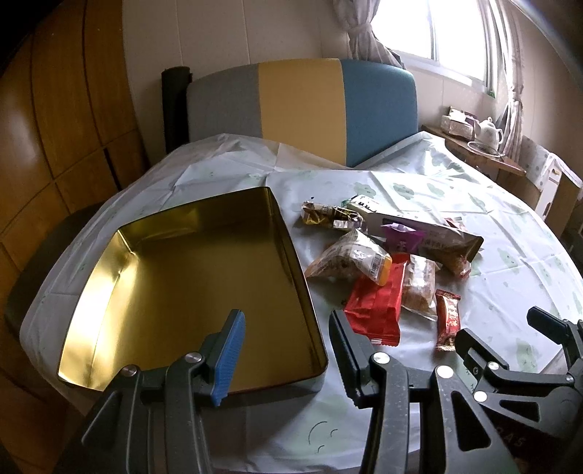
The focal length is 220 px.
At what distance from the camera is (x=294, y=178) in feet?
1.511

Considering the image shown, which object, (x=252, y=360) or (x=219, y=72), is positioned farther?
(x=219, y=72)

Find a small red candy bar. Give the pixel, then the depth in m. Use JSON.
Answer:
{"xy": [448, 321], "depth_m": 0.186}

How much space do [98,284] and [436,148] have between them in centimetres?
114.9

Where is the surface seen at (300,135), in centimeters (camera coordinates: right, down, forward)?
(6.3, -53.3, 89.1)

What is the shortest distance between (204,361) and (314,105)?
1025 mm

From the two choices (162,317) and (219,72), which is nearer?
(162,317)

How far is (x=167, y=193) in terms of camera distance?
1.563 ft

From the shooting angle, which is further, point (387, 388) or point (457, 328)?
point (457, 328)

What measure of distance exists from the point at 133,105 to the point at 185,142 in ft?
2.015

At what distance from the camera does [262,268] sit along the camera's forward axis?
275 mm

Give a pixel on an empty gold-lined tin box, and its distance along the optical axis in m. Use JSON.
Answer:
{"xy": [175, 284], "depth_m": 0.266}

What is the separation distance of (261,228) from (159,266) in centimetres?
16.3

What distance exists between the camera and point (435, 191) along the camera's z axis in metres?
0.418

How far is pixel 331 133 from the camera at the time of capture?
876 mm

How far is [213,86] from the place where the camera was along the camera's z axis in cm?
79.6

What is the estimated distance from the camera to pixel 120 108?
33.81 inches

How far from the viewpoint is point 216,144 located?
2.654 ft

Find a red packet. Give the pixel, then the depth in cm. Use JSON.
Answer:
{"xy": [375, 306], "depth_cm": 20.1}

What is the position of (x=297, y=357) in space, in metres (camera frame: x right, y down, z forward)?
(0.010, 0.093, 0.191)
